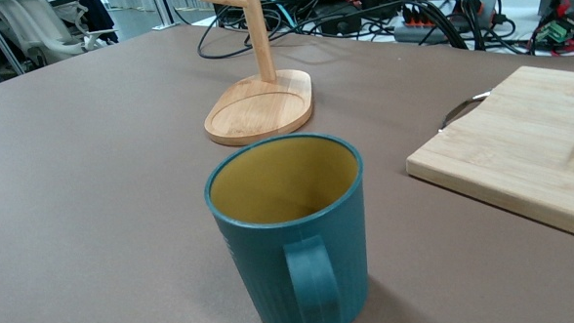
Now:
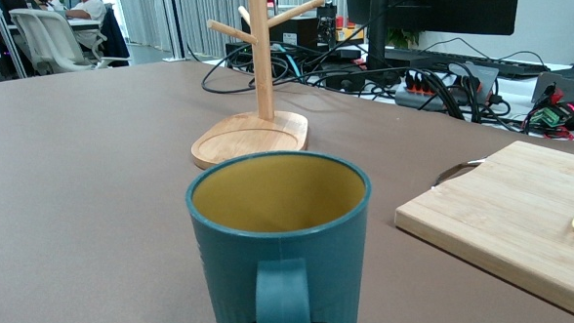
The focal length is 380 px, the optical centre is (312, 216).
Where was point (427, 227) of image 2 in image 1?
[437, 173]
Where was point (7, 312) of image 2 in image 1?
[88, 300]
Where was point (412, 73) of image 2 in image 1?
[409, 6]
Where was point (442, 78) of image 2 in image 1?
[440, 6]
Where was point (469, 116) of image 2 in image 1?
[472, 43]
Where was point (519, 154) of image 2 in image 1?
[524, 81]
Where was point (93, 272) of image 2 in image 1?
[147, 257]
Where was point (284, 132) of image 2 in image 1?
[289, 93]
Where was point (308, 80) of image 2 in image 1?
[304, 28]
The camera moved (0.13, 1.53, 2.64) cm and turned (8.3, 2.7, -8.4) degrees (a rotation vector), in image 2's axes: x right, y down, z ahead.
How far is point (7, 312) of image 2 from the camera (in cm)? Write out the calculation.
Same point in image 1: (88, 300)
Lens distortion: small
Without the rotation = (88, 300) rotated by (-8.3, -2.7, 8.4) degrees = (39, 325)
Disparity in x = 39 − 7 = 32 px
Pixels from centre = 39 − 312 = -273 px
Depth = (focal length × move right − pixels from centre × move ahead) / disparity = (380 × 0.13 − (-273) × 2.64) / 32 = (49.4 − (-720.72)) / 32 = 770.12 / 32 = 24.1 cm
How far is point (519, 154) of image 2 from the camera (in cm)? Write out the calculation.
Same point in image 1: (524, 81)
Lens distortion: small
Without the rotation = (524, 81) rotated by (-8.3, -2.7, 8.4) degrees = (507, 171)
Disparity in y = 171 − 154 = 17 px
Pixels from centre = 171 − 216 = -45 px
Depth = (focal length × move down − pixels from centre × move ahead) / disparity = (380 × 1.53 − (-45) × 2.64) / 17 = (581.4 − (-118.8)) / 17 = 700.2 / 17 = 41.2 cm
